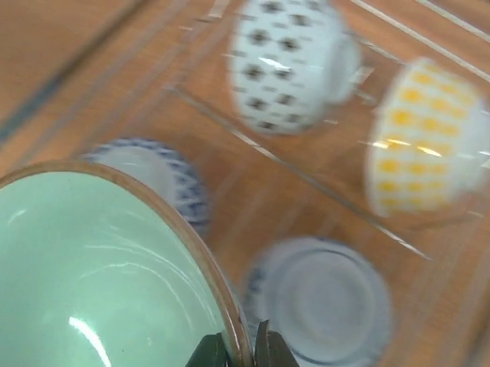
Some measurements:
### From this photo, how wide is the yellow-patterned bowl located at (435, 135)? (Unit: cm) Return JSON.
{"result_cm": 8.1}

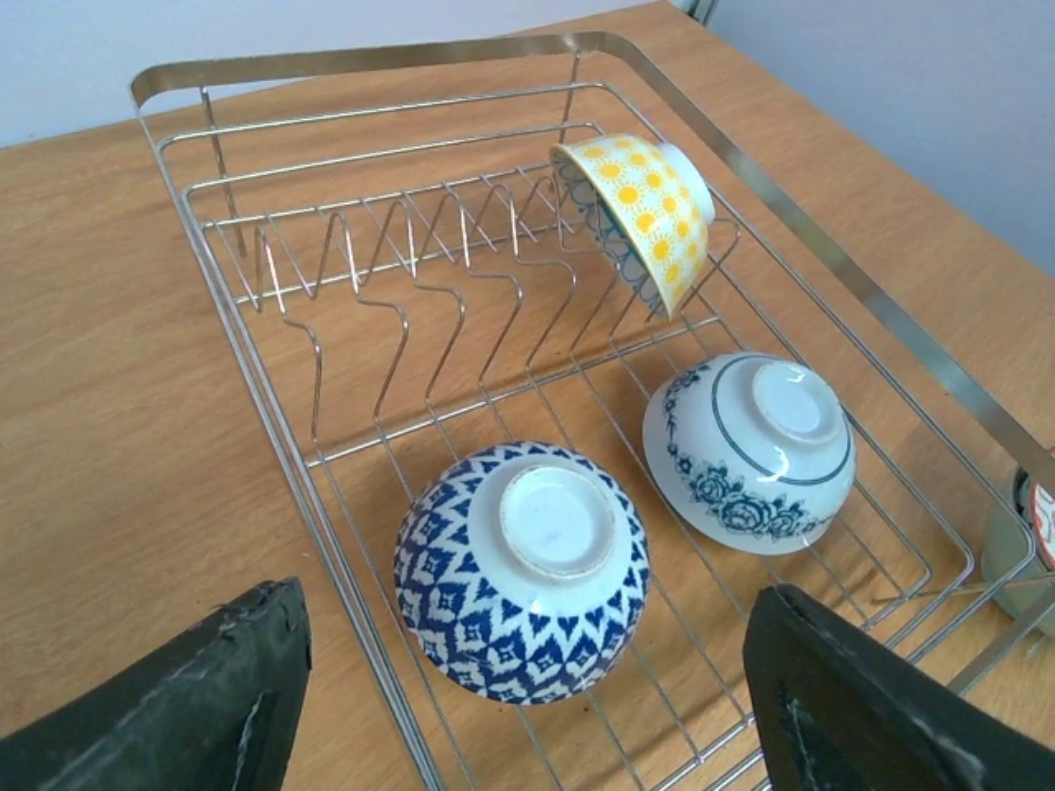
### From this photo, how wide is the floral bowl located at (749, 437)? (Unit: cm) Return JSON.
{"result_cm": 9.8}

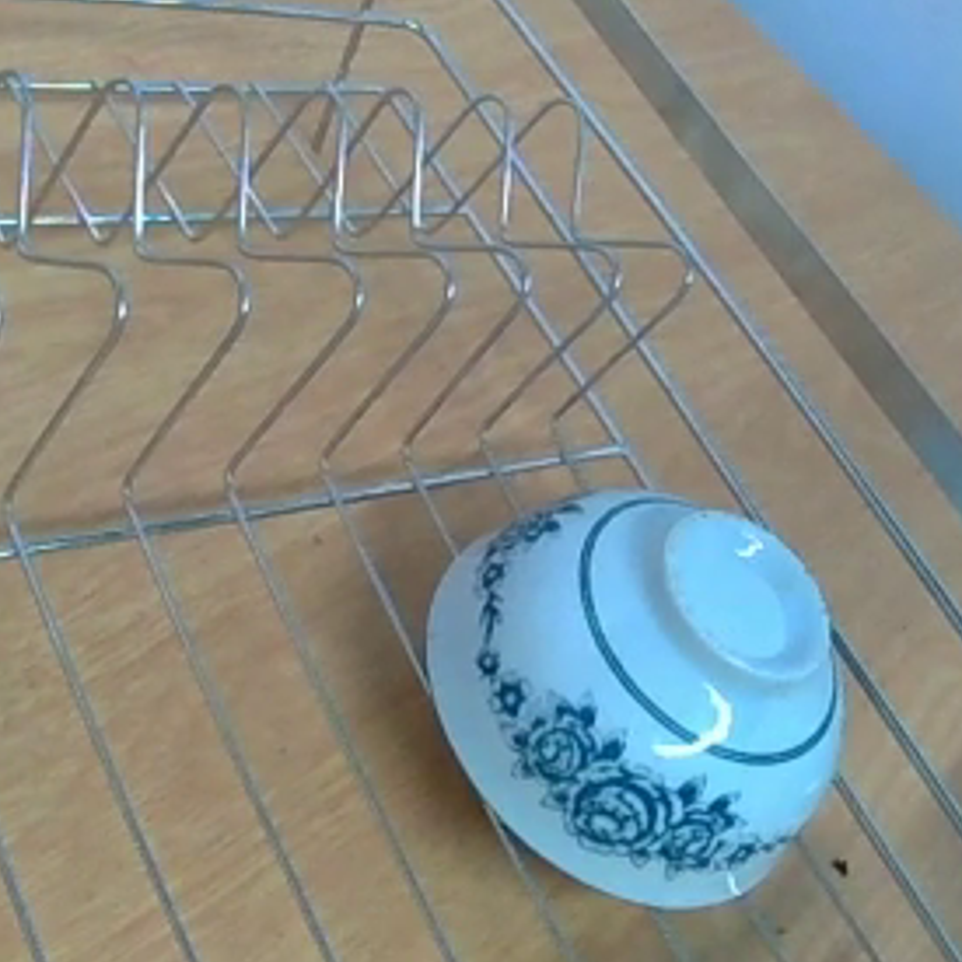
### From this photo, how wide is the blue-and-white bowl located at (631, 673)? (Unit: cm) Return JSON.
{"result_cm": 9.9}

